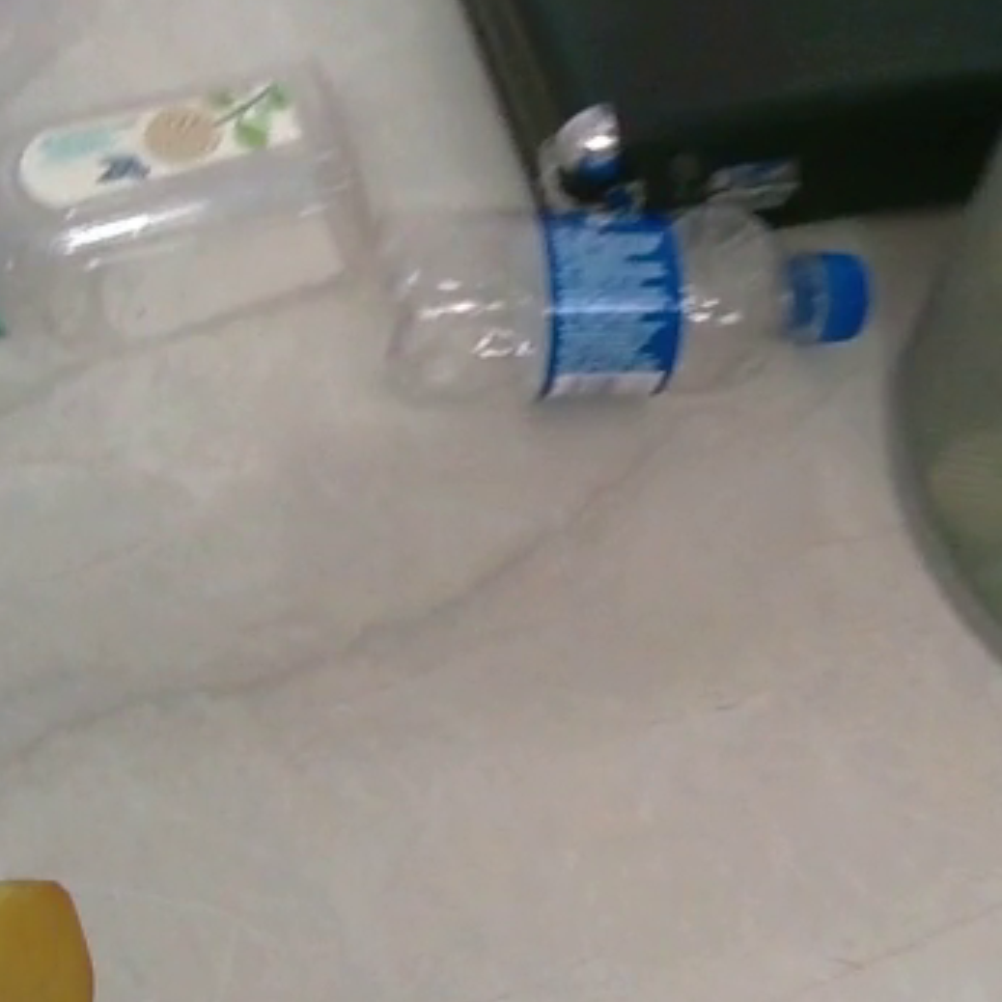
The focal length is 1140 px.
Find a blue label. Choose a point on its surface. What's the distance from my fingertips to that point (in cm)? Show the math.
Where the fingertips would meet: at (653, 943), depth ~ 9.3 cm
Blue label: at (618, 291), depth ~ 33.4 cm
Forward = object depth - fingertip depth = 33.4 - 9.3 = 24.1 cm
Right of the fingertips ~ -0.8 cm
Down from the fingertips ~ -10.0 cm
Total distance = sqrt(forward**2 + right**2 + down**2) = sqrt(24.1**2 + (-0.8)**2 + (-10.0)**2) = 26.1 cm
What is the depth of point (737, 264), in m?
0.353
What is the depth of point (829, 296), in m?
0.371
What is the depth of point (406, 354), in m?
0.338
